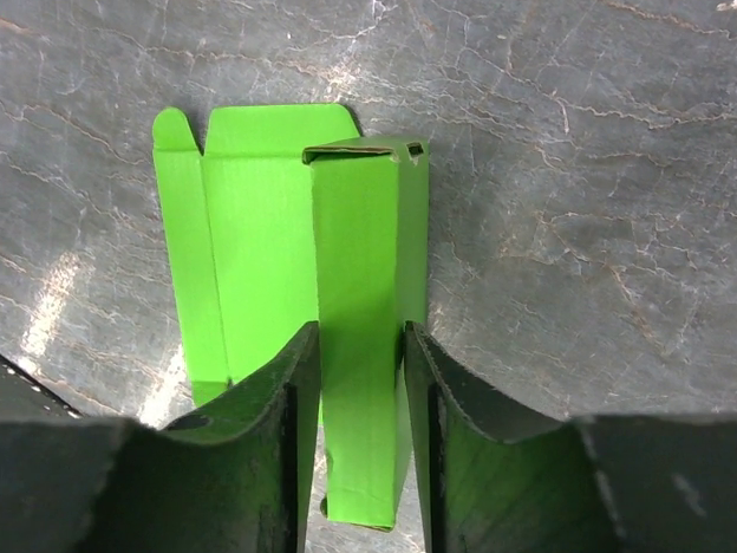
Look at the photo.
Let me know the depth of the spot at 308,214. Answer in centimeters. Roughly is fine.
21 centimeters.
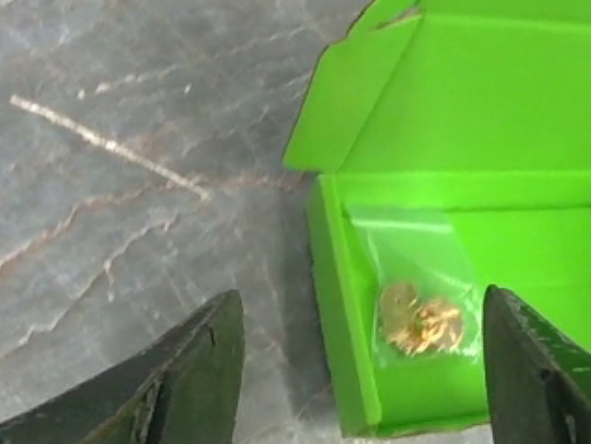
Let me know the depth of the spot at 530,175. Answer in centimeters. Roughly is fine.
24 centimeters.
